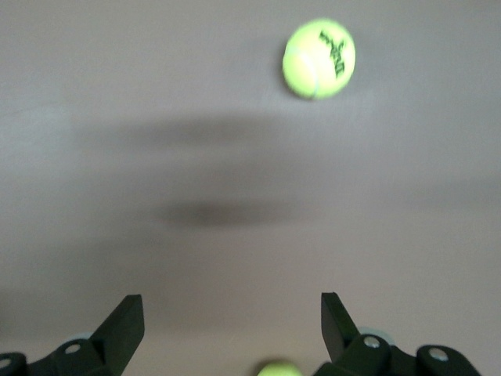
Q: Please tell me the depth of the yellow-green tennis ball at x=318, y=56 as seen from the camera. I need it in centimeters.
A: 28
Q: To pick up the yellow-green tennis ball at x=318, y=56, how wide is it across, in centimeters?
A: 7
